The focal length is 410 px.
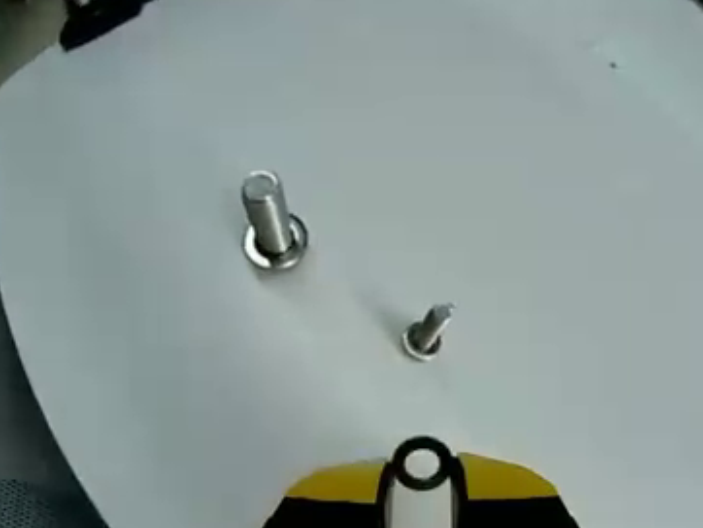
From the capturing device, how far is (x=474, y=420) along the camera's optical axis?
7.92 inches

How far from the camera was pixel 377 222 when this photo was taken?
9.89 inches

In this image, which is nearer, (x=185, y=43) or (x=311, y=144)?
(x=311, y=144)

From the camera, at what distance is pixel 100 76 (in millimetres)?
322

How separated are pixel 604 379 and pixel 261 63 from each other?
352 millimetres

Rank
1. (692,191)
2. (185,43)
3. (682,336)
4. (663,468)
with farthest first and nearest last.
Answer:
(185,43) → (692,191) → (682,336) → (663,468)

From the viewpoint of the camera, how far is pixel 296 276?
0.771ft

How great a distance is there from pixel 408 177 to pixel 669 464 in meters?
0.262

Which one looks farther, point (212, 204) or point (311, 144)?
point (311, 144)

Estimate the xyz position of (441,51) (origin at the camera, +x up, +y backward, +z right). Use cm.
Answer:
(19.3, -33.1, 7.6)

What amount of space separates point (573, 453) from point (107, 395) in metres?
0.271

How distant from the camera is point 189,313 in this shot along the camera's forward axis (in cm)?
22.5

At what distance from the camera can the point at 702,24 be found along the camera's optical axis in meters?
0.478

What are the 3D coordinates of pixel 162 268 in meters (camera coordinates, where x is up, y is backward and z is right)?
(-0.002, -0.236, -0.118)

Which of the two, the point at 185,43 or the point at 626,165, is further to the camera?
the point at 185,43

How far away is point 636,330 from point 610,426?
0.224ft

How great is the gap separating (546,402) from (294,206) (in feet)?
0.627

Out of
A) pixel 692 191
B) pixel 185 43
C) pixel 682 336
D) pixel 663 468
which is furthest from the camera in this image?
pixel 185 43

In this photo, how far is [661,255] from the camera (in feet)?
0.812

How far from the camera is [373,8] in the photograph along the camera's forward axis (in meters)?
0.360

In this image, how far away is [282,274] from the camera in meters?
0.236

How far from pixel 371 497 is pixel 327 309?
15.0 centimetres

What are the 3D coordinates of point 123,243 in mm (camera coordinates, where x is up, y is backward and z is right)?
(14, -243, -152)
